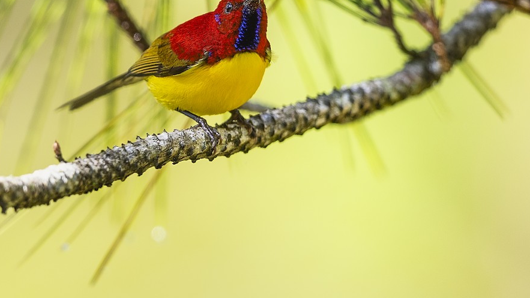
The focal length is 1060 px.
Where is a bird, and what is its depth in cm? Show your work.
Position in the image: (203, 62)
Edges: (59, 107), (265, 29)
Size in pixels = sqrt((265 - 59)^2 + (107 - 29)^2) = 220 px
True size ≈ 8.6 cm
Depth = focal length * true size / size in pixels = 1060 * 8.6 / 220 = 41.4 cm
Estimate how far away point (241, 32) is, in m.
0.408
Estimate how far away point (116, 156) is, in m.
0.313
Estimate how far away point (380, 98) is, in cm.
40.8
